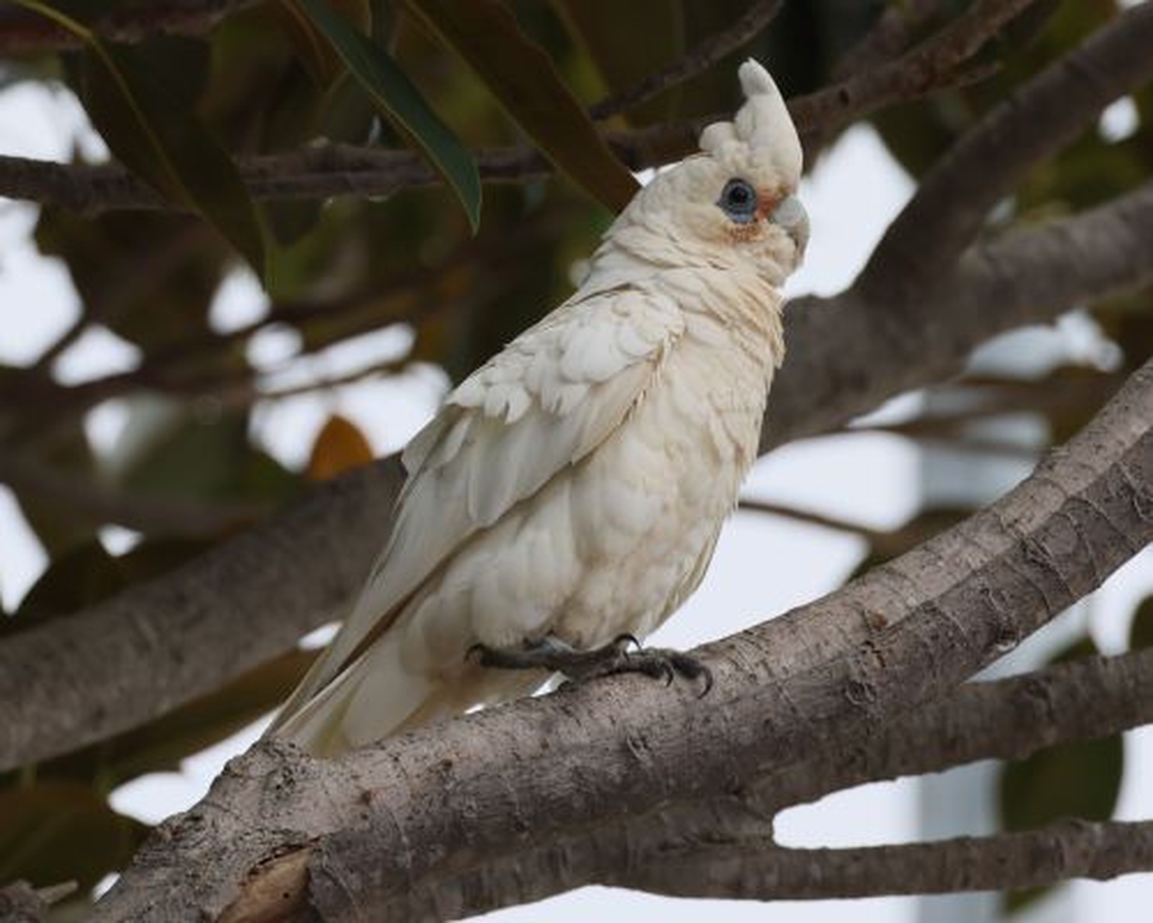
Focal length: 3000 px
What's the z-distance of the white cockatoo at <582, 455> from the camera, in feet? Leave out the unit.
4.5
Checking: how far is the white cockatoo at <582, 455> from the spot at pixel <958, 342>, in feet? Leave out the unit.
1.6
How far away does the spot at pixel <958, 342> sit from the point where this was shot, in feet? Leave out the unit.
5.9
